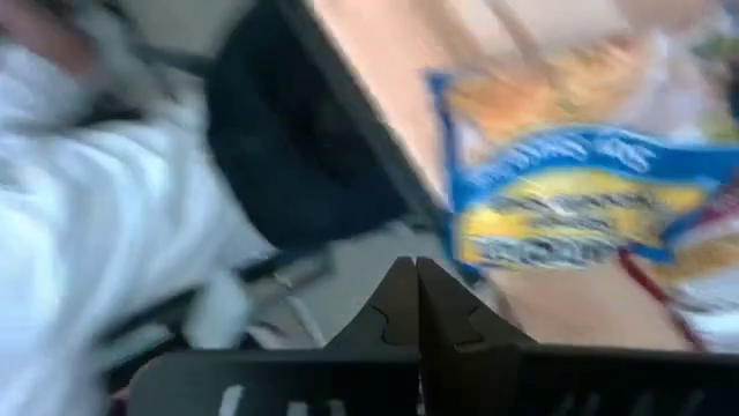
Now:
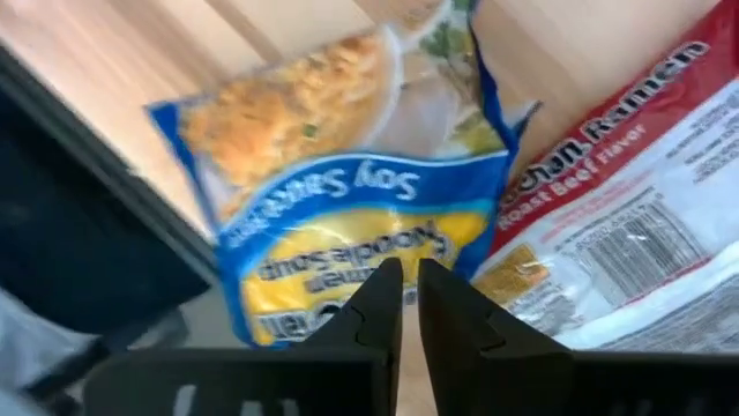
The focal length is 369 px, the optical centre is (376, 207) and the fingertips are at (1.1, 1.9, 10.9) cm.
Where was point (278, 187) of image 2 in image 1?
[527, 145]
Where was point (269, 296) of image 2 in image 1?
[490, 224]
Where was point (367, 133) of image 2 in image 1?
[615, 112]
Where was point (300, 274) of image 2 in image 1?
[524, 212]
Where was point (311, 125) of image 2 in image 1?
[567, 101]
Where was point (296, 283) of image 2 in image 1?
[517, 218]
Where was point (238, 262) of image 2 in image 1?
[468, 194]
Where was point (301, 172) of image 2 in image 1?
[551, 136]
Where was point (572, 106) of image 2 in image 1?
out of view
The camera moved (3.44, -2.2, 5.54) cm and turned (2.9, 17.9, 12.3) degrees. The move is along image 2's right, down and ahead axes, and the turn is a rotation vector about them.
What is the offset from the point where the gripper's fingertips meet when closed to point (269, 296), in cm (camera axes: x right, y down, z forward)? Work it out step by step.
Match in image 1: (490, 224)
Lens distortion: small
Without the rotation = (490, 224) rotated by (-2.9, -17.9, -12.3) degrees = (375, 230)
Parallax in x = 375 − 269 = 106 px
Pixels from centre = 375 − 376 = -1 px
Depth = (focal length × move right − pixels from centre × move ahead) / parallax = (369 × 3.44 − (-1) × 5.54) / 106 = (1269.36 − (-5.54)) / 106 = 1274.9 / 106 = 12.0 cm
Right of the camera = (x − centre x) × depth / focal length = (269 − 376) × 12.0 / 369 = -3.5 cm
Down from the camera = (y − centre y) × depth / focal length = (296 − 207) × 12.0 / 369 = 2.9 cm
From the fingertips = (right, down, depth) − fingertips = (-3.5, 2.9, 12.0) − (1.1, 1.9, 10.9) = (-4.6, 1.0, 1.1) cm
Is that point where the fingertips would close? maybe
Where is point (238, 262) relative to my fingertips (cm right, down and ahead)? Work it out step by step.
Match in image 1: (468, 194)
Lens distortion: small
Without the rotation = (468, 194) rotated by (-2.9, -17.9, -12.3) degrees = (349, 206)
Parallax in x = 349 − 238 = 111 px
Pixels from centre = 349 − 376 = -27 px
Depth = (focal length × move right − pixels from centre × move ahead) / parallax = (369 × 3.44 − (-27) × 5.54) / 111 = (1269.36 − (-149.58)) / 111 = 1418.94 / 111 = 12.8 cm
Right of the camera = (x − centre x) × depth / focal length = (238 − 376) × 12.8 / 369 = -4.8 cm
Down from the camera = (y − centre y) × depth / focal length = (262 − 207) × 12.8 / 369 = 1.9 cm
From the fingertips = (right, down, depth) − fingertips = (-4.8, 1.9, 12.8) − (1.1, 1.9, 10.9) = (-5.9, 0.0, 1.9) cm
Is that point where the fingertips would close? no
